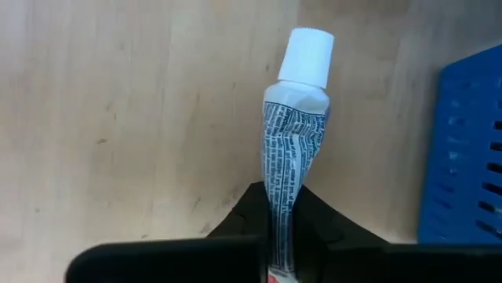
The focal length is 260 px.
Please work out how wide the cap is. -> 1.4 cm
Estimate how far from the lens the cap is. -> 7.8 cm
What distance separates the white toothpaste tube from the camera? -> 7.8 cm
